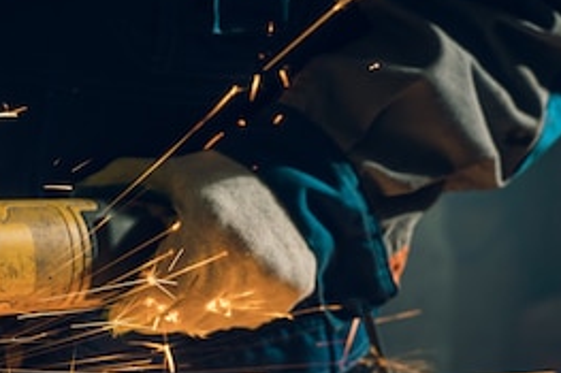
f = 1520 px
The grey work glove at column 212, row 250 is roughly 5 in across.
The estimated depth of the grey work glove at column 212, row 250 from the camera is 34 in.
